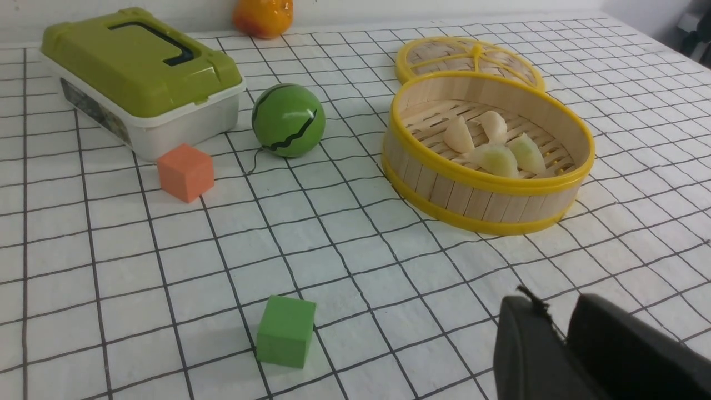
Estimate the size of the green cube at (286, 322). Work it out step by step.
Real size ≈ 4.8 cm
Edges: (279, 364), (291, 298)
Apparent size = √((291 - 279)² + (364 - 298)²) = 67 px
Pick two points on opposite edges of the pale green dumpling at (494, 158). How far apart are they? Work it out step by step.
Real size ≈ 5.0 cm
Edges: (469, 154), (517, 163)
Apparent size = √((517 - 469)² + (163 - 154)²) = 49 px
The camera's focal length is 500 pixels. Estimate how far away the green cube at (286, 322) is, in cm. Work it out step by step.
Depth = focal length × real size / apparent size = 500 × 4.8 / 67 = 35.8 cm
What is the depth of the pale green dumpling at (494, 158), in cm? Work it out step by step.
Depth = focal length × real size / apparent size = 500 × 5.0 / 49 = 51.0 cm
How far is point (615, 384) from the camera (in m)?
0.095
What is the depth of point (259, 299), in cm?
40.3
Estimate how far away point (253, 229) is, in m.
0.459
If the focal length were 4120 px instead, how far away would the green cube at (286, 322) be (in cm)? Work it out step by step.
Depth = focal length × real size / apparent size = 4120 × 4.8 / 67 = 295.2 cm
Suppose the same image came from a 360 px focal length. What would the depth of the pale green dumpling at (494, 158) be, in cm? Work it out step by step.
Depth = focal length × real size / apparent size = 360 × 5.0 / 49 = 36.7 cm
